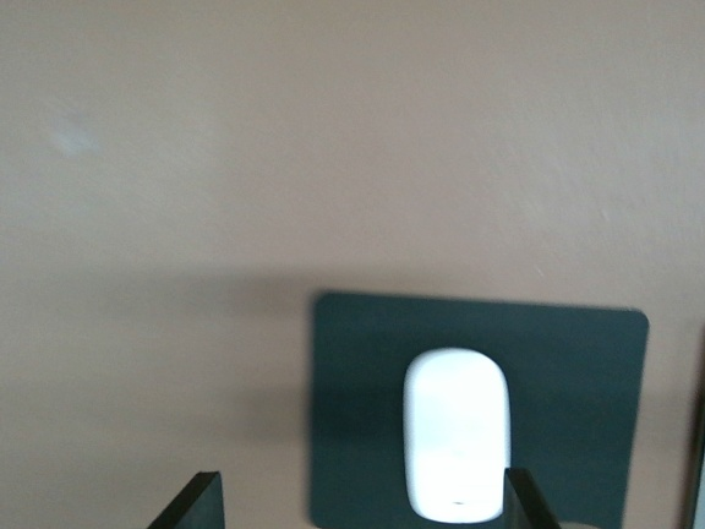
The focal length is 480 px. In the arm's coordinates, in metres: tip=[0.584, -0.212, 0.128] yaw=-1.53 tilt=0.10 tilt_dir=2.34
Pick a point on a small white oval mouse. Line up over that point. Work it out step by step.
Small white oval mouse: pixel (455, 432)
Where the gripper would land: (395, 364)
Gap right in the picture ≈ 0.037 m
Gap up in the picture ≈ -0.034 m
Picture right, in the arm's axes = (cos(yaw), sin(yaw)) = (cos(-1.53), sin(-1.53)) = (0.041, -0.999)
Picture up, in the arm's axes = (-sin(yaw), cos(yaw)) = (0.999, 0.041)
Move = gap right * picture right + gap up * picture up = 0.037 * (0.041, -0.999) + (-0.034) * (0.999, 0.041) = (-0.032, -0.038) m
Target = tip + move = (0.584, -0.212) + (-0.032, -0.038) = (0.552, -0.250) m
Distance to move = sqrt((-0.032)^2 + (-0.038)^2) = 0.050 m
Lined up before the move (within 0.02 m)? 0.050 >= 0.02, so no
